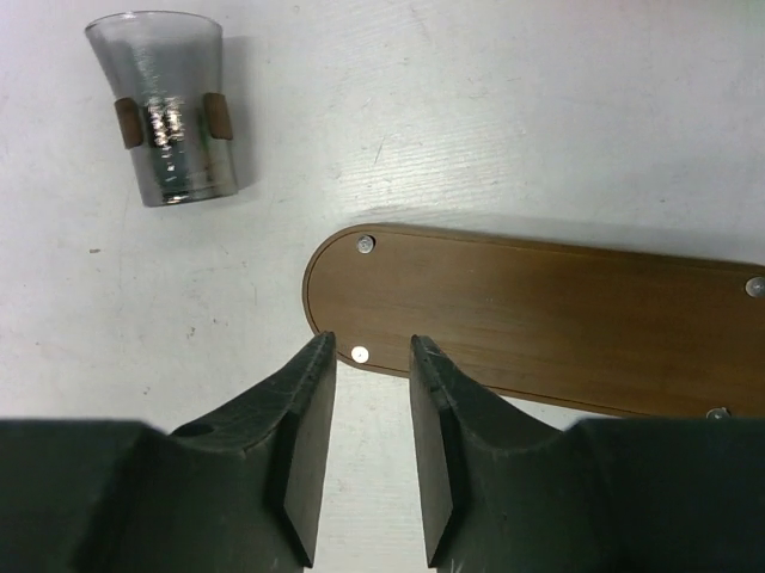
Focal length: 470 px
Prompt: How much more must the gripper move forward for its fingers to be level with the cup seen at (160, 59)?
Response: Approximately 20.6 centimeters

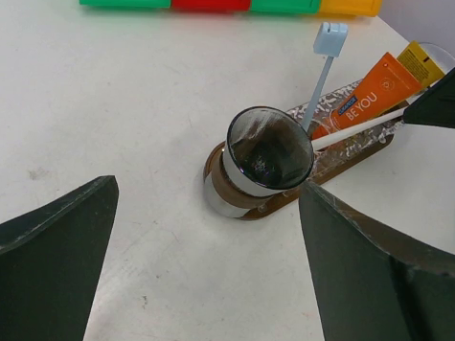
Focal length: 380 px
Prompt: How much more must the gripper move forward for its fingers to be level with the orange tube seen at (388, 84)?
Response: Approximately 19.6 centimeters

